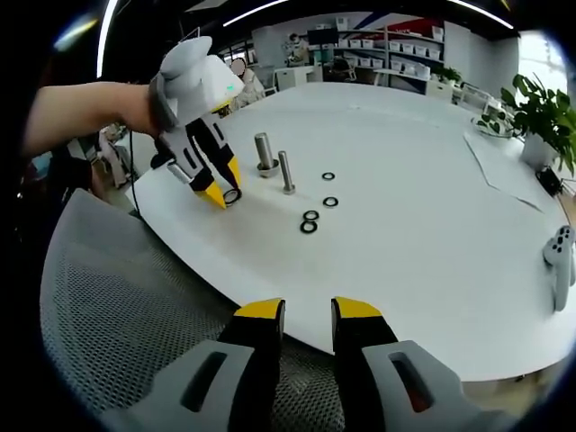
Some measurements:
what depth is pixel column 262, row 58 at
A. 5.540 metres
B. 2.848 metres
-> B
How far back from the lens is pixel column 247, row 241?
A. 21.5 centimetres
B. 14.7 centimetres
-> A
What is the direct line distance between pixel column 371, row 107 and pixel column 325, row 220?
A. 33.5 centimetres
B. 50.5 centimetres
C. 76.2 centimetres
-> B
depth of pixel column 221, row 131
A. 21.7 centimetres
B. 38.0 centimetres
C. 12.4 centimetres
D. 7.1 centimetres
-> A
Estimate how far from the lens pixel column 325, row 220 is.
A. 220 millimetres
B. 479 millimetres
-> A
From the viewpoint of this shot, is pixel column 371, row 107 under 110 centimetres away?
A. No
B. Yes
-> B
